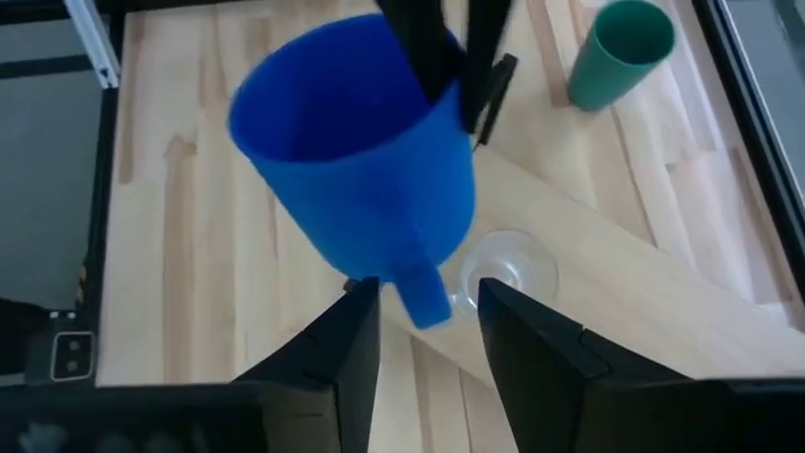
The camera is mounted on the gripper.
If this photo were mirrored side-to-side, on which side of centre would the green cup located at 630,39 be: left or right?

left

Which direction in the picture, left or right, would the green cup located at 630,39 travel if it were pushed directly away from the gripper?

right

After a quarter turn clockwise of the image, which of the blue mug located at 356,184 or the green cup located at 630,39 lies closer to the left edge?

the blue mug

